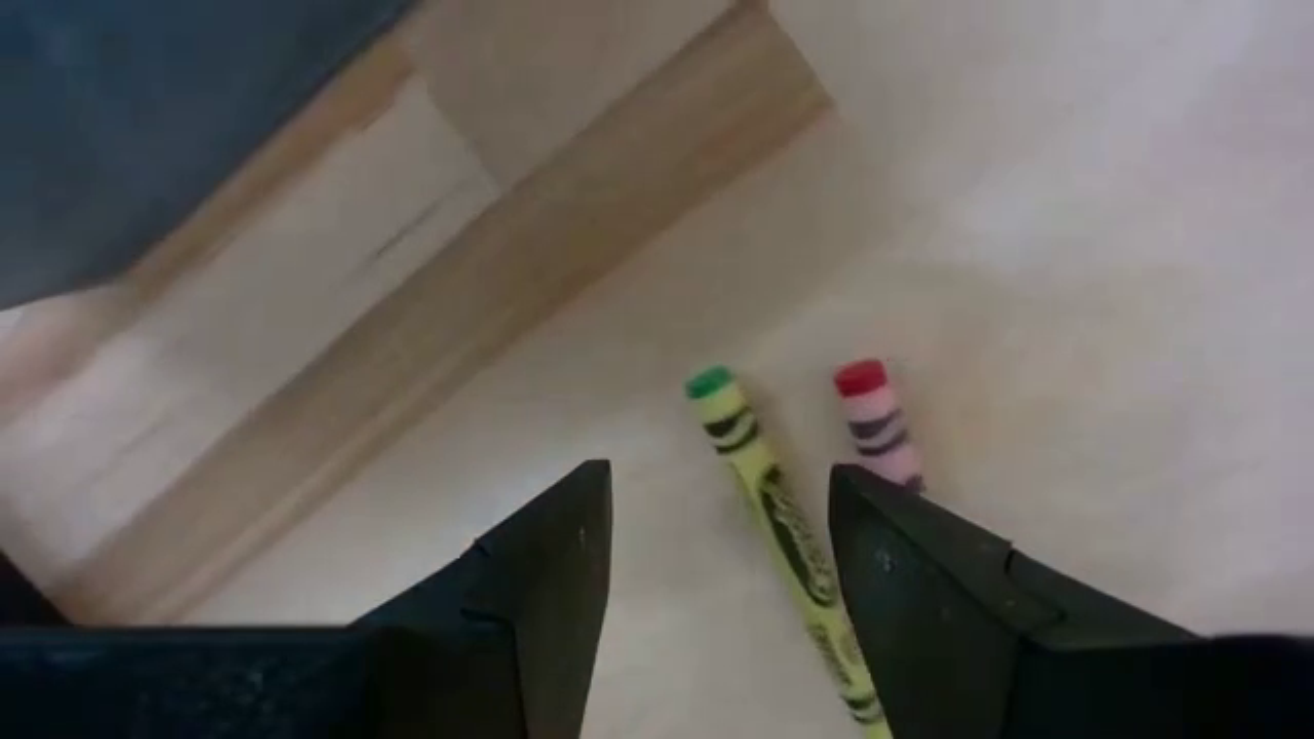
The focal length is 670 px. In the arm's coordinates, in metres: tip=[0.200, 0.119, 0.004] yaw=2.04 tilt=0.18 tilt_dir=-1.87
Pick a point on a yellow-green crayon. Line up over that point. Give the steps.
Yellow-green crayon: pixel (779, 516)
Spot straight below the gripper: (726, 472)
Offset right in the image ~ 0.010 m
Offset up in the image ~ -0.009 m
Image right, in the arm's axes = (cos(yaw), sin(yaw)) = (cos(2.04), sin(2.04)) = (-0.452, 0.892)
Image up, in the arm's axes = (-sin(yaw), cos(yaw)) = (-0.892, -0.452)
Move = offset right * image right + offset up * image up = 0.010 * (-0.452, 0.892) + (-0.009) * (-0.892, -0.452) = (0.004, 0.013) m
New position = tip + move = (0.200, 0.119) + (0.004, 0.013) = (0.204, 0.132) m
Length of the move = sqrt(0.004**2 + 0.013**2) = 0.014 m
Lined up before the move (within 0.02 m)? 0.014 < 0.02, so yes
